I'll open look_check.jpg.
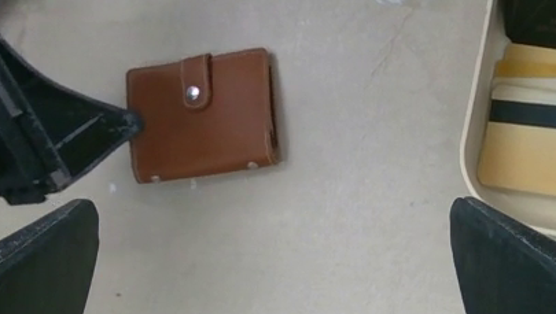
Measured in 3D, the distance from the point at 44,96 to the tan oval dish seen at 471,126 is 9.5 inches.
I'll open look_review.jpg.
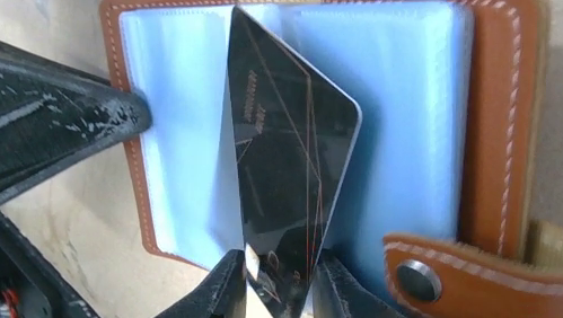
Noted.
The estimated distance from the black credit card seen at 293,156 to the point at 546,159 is 2.2 inches.
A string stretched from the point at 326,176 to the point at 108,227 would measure 7.1 inches.
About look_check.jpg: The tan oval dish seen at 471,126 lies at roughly 12.2 inches from the camera.
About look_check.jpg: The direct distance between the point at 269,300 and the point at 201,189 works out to 3.5 inches.
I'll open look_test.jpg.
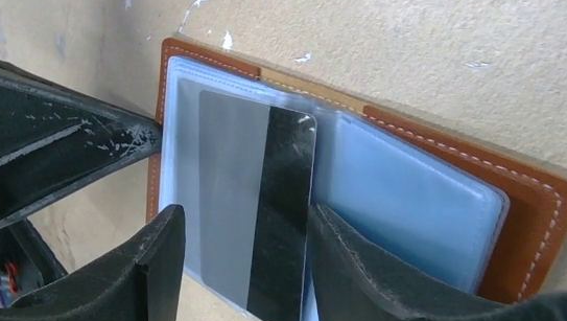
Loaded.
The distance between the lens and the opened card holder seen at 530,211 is 4.5 inches.
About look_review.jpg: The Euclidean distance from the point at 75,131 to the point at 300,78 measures 3.9 inches.
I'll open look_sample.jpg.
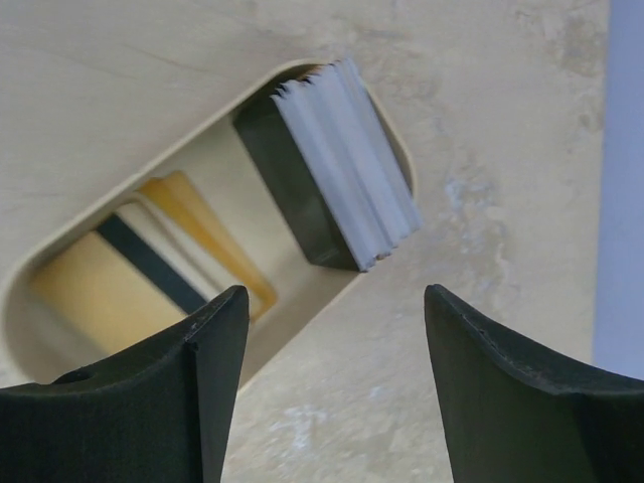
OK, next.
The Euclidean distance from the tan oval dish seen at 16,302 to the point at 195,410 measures 5.8 inches.
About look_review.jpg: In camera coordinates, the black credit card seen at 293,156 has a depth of 4.7 inches.
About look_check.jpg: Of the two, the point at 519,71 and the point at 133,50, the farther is the point at 133,50.
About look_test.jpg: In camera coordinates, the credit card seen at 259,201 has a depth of 6.4 inches.
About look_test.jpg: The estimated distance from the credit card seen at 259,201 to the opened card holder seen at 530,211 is 3.3 inches.
